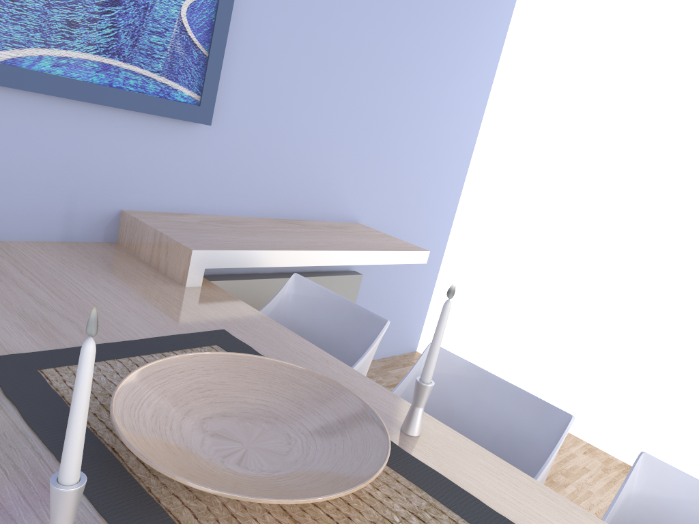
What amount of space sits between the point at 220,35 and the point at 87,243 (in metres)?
0.86

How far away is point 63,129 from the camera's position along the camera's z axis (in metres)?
1.92

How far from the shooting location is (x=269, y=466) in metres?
1.05

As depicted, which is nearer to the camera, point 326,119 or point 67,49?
point 67,49

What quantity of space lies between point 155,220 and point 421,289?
202 cm

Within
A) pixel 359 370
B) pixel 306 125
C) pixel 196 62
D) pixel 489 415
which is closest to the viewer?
pixel 489 415

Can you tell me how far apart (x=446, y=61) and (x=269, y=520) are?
2771 mm

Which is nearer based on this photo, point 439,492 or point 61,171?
point 439,492

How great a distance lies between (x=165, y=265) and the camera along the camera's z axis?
197 centimetres

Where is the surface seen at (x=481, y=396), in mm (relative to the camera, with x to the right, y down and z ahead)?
(360, 366, 1652)

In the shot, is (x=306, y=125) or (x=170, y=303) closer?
(x=170, y=303)

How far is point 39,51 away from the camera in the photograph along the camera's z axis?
1.74m

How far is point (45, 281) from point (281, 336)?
66 centimetres

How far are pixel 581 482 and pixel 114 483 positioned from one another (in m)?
2.45

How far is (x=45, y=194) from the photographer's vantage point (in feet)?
6.39

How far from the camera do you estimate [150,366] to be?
45.7 inches

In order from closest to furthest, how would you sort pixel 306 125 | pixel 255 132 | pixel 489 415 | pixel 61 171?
1. pixel 489 415
2. pixel 61 171
3. pixel 255 132
4. pixel 306 125

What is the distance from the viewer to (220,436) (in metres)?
1.10

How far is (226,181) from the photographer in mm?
2437

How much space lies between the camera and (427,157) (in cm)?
336

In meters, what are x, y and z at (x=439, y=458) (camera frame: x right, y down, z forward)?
(0.19, 0.40, 1.25)

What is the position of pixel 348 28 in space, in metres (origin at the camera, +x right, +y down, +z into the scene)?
(0.00, -1.02, 2.63)

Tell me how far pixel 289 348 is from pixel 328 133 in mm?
1407
